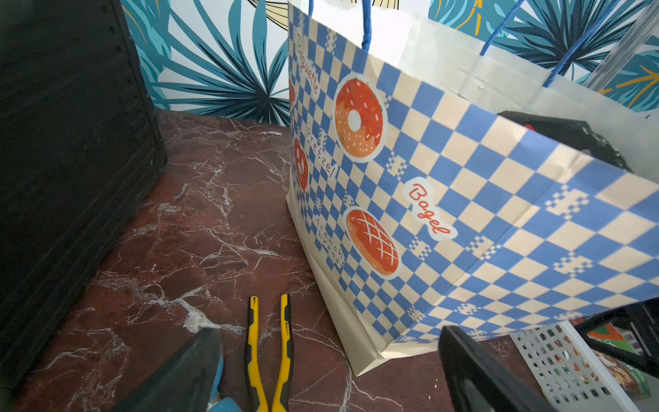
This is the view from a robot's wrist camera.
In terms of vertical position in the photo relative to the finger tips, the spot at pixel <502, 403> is further down.
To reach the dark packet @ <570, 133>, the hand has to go right.
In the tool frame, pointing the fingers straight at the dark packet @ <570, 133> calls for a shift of 176 millimetres to the right and 56 millimetres up.
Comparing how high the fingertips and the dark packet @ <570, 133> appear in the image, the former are lower.
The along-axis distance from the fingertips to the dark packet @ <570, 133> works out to 109 millimetres.
